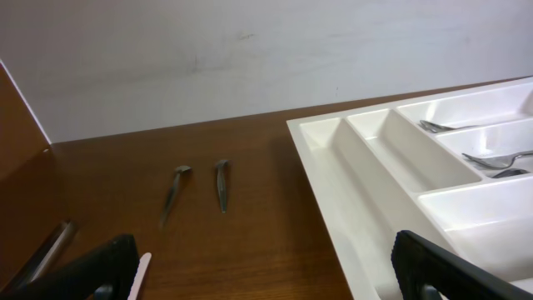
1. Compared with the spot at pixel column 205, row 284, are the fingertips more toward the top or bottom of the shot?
top
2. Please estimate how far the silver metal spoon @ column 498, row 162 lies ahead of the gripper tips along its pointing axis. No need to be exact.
24 cm
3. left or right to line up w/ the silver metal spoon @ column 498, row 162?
right
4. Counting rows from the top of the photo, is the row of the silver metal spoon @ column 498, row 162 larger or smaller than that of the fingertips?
smaller
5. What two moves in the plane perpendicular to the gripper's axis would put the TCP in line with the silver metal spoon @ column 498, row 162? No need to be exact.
right 31 cm / down 10 cm
